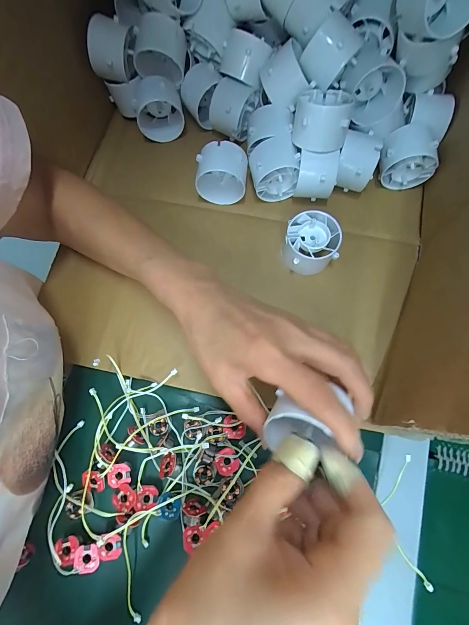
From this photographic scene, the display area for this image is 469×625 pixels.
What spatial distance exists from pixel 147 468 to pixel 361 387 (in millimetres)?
192

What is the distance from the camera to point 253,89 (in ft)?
0.94

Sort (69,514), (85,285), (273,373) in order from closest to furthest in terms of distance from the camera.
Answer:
(273,373), (69,514), (85,285)

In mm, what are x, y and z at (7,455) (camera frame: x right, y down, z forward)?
(-142, 89, 183)

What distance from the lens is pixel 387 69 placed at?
27.3 centimetres

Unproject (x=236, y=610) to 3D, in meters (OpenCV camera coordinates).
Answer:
(0.001, 0.111, 0.109)

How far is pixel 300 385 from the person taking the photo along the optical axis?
0.528ft

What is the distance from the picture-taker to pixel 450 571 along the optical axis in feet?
0.80

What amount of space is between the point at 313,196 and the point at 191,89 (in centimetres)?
17.5

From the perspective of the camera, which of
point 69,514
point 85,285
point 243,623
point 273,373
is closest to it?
point 243,623

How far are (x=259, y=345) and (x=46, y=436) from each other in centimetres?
17.4

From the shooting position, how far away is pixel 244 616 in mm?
108

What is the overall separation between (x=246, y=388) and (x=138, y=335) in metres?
0.13

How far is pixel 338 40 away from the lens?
238mm

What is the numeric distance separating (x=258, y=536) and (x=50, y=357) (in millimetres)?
184

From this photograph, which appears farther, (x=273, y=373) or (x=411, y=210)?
(x=411, y=210)

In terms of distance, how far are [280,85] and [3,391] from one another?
0.32m

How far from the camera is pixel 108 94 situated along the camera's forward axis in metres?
0.34

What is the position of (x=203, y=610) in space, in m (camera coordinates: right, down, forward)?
(-0.012, 0.114, 0.112)

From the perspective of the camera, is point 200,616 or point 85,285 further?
point 85,285

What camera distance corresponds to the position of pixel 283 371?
163 millimetres

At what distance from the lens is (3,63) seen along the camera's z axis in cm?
26.0

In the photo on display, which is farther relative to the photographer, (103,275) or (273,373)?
(103,275)
